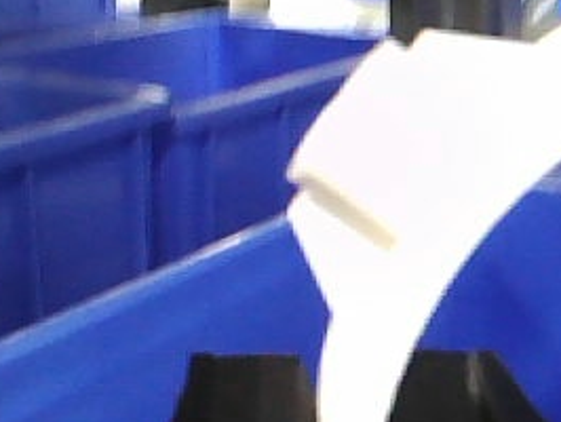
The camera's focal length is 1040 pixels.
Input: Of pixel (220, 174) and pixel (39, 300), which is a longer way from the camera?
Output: Pixel (220, 174)
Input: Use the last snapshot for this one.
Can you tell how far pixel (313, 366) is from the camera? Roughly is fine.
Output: 58cm
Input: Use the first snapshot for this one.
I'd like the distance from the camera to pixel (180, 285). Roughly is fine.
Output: 48cm
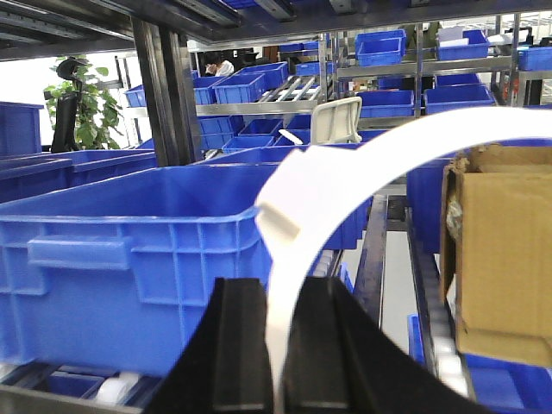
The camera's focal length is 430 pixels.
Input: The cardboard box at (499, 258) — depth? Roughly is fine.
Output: 41cm
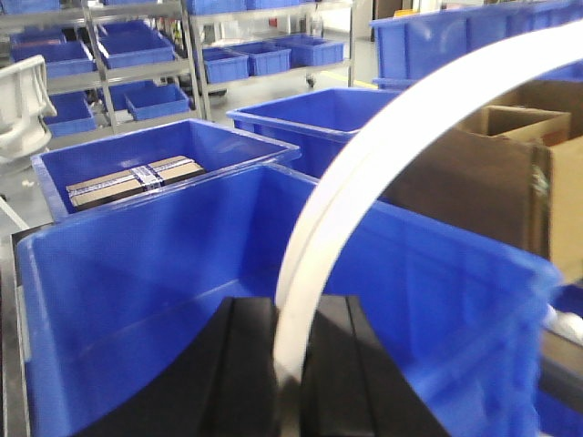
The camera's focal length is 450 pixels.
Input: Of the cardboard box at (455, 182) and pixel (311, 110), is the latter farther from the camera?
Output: Yes
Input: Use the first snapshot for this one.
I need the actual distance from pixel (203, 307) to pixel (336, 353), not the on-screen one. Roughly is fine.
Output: 39cm
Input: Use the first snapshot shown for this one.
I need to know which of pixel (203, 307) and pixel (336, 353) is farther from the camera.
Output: Pixel (203, 307)
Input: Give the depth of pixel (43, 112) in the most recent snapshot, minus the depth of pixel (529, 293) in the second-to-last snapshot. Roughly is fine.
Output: 171cm
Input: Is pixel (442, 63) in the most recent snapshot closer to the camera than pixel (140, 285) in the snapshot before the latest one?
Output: No
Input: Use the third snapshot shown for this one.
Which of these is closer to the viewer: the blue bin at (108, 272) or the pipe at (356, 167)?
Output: The pipe
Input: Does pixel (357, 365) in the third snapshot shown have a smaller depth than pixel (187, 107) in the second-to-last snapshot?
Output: Yes
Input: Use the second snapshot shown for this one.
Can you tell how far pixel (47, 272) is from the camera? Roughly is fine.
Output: 42cm
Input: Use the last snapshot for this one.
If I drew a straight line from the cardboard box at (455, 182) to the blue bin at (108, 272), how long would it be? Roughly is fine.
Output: 47cm
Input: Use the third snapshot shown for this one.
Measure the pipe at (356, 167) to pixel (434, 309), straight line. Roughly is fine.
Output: 37cm
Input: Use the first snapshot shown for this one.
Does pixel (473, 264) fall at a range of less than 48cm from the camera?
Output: No
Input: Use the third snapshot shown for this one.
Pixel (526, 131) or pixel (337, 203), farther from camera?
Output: Pixel (526, 131)
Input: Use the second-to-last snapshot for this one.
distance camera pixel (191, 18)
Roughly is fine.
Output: 98cm
